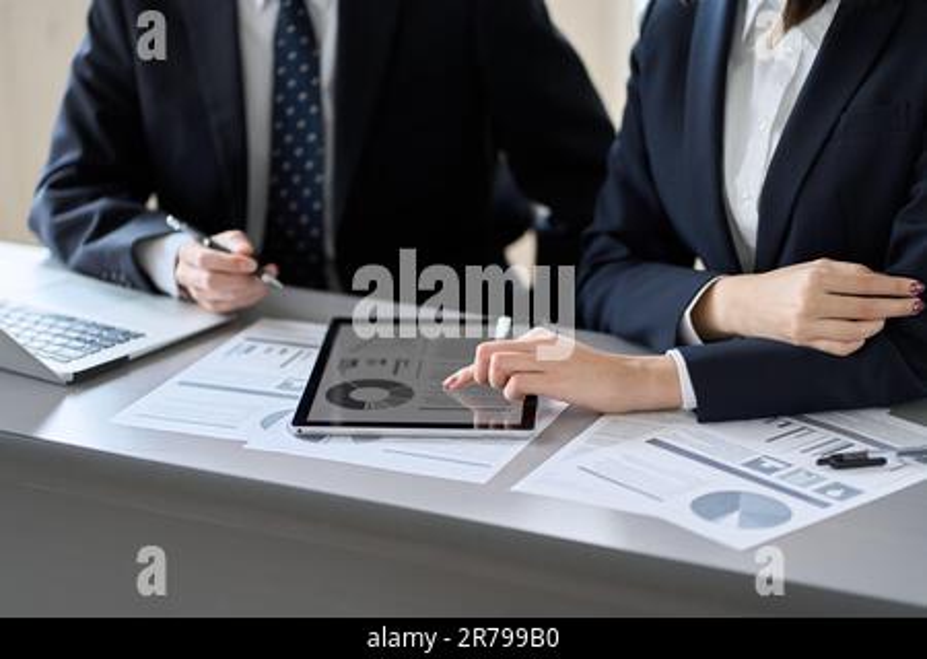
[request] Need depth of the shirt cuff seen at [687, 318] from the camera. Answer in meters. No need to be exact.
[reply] approx. 1.82 meters
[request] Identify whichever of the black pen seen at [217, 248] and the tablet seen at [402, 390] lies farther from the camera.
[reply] the black pen
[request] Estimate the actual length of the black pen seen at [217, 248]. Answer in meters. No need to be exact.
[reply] approx. 0.15 meters
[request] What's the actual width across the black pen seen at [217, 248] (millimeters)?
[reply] approx. 8 millimeters
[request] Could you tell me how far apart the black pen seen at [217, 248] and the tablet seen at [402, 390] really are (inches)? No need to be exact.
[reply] approx. 14 inches
